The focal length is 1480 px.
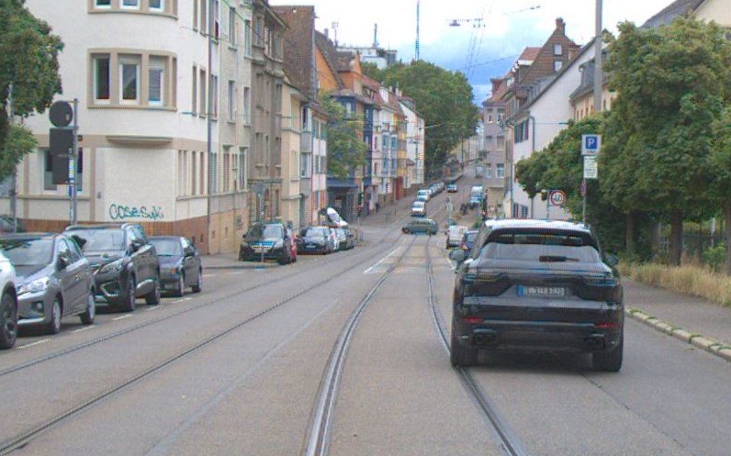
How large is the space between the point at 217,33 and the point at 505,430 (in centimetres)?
5795

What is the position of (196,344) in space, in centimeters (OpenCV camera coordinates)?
(-215, 142, 1923)

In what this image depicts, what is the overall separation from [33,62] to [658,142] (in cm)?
1331

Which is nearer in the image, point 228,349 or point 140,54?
point 228,349

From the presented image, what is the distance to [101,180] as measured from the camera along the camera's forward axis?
55.9 metres

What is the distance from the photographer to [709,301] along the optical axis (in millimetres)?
31426

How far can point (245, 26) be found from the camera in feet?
250

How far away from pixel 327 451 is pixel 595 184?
38.3 meters

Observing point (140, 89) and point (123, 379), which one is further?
point (140, 89)

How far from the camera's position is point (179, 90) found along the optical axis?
58060mm

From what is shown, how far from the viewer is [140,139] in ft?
183

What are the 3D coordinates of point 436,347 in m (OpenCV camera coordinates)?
(0.94, 1.48, 19.35)

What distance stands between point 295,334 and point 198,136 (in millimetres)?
41912

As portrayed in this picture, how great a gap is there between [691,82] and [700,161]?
5.50 ft

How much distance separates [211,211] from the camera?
66165mm

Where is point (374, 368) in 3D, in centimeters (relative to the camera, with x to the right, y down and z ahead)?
(10, 150, 1665)

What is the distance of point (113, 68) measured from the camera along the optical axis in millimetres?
55520

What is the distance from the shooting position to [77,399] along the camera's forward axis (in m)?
13.2

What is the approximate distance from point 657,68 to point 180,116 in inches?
1166

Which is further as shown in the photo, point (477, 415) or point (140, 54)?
point (140, 54)

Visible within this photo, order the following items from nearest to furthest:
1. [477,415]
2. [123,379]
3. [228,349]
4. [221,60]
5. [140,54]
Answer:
[477,415]
[123,379]
[228,349]
[140,54]
[221,60]

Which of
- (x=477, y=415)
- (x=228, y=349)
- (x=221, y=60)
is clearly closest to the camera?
(x=477, y=415)

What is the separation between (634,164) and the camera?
38.6 m
